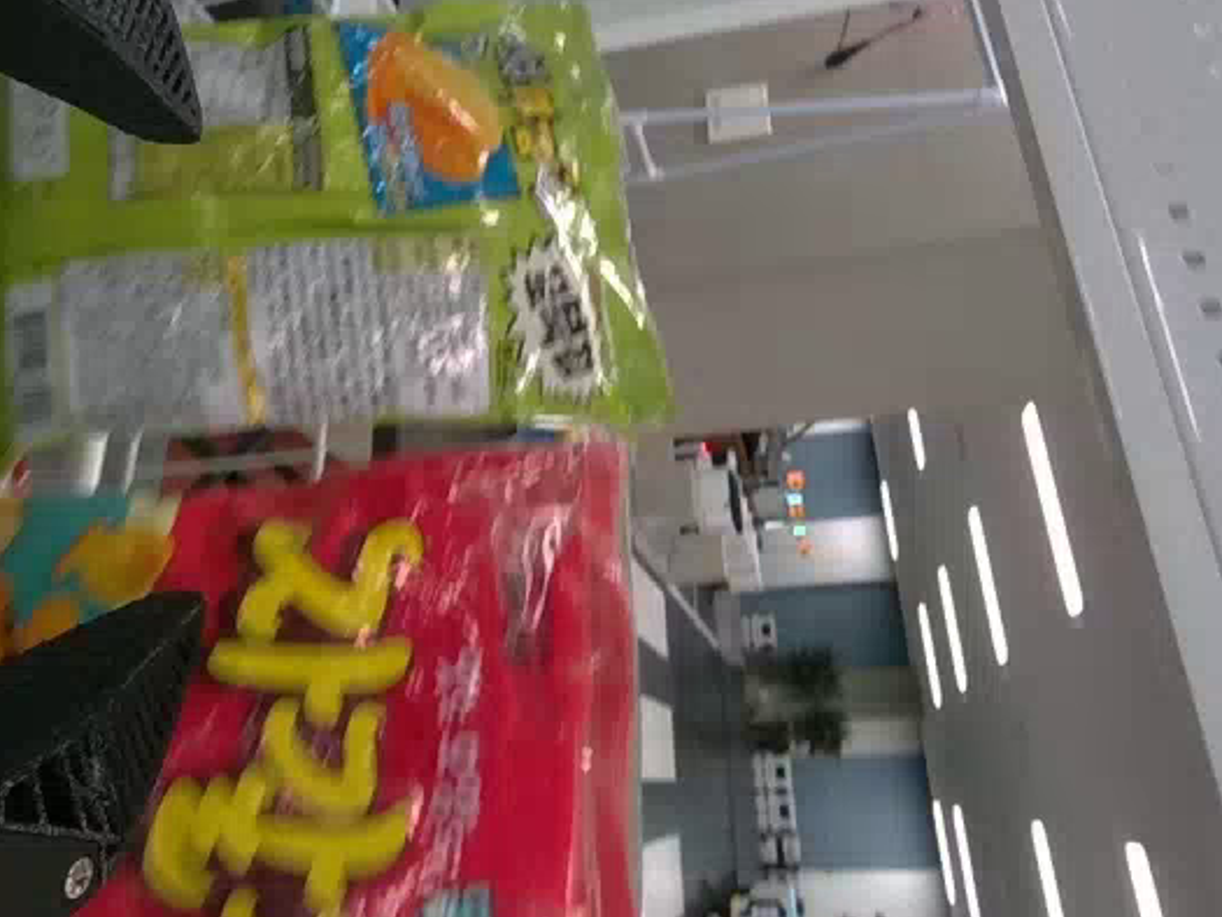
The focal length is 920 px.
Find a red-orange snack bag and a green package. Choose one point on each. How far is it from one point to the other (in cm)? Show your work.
Red-orange snack bag: at (401, 752), depth ≈ 20.9 cm
Green package: at (392, 238), depth ≈ 28.9 cm
Offset across the image ≈ 13.0 cm
Depth offset = 28.9 − 20.9 = 8.0 cm
Distance = √(offset across the image² + depth offset²) = √(13.0² + 8.0²) = 15.3 cm
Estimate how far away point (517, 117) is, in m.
0.32
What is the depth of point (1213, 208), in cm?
26.7
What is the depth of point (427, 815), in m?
0.20
